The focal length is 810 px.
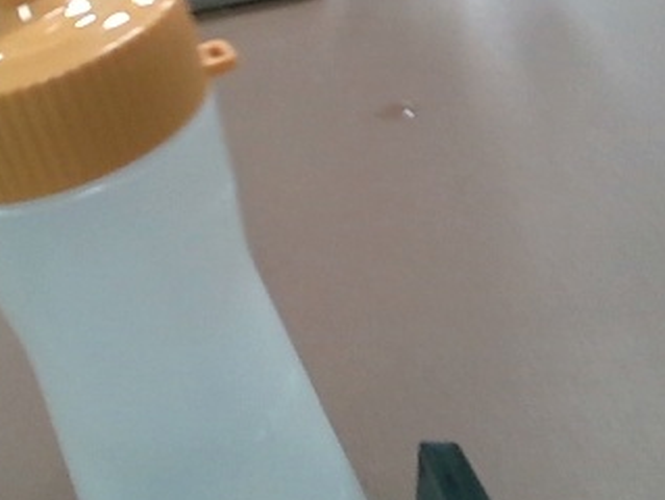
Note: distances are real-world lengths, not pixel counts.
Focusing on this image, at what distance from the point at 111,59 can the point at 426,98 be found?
30.8 cm

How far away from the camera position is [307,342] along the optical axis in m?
0.287

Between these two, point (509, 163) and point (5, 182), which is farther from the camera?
point (509, 163)

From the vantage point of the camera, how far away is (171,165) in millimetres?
126

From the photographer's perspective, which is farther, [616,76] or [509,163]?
[616,76]

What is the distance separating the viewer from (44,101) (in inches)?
4.26

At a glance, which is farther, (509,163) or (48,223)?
(509,163)

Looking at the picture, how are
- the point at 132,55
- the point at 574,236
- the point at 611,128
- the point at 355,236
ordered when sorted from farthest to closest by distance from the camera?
the point at 611,128, the point at 355,236, the point at 574,236, the point at 132,55

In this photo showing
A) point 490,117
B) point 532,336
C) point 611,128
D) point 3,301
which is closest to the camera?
point 3,301

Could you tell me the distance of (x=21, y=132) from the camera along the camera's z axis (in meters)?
0.110

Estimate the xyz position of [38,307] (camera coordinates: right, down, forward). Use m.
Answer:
(-0.049, 0.010, 0.133)

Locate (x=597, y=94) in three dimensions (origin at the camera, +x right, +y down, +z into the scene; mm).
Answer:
(120, -72, 378)

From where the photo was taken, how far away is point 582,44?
1.374 feet

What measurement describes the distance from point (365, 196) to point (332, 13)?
0.702 ft

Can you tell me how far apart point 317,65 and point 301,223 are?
0.151 metres

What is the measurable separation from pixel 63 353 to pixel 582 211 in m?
0.228

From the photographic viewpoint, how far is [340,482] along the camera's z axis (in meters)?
0.202

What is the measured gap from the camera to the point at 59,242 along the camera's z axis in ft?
0.403

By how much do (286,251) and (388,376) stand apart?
8.2 centimetres

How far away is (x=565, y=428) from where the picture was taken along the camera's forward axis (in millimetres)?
243

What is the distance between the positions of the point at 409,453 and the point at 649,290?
99mm

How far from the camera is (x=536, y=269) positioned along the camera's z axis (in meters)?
0.296

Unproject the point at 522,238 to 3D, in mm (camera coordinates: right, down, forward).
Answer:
(69, -5, 310)
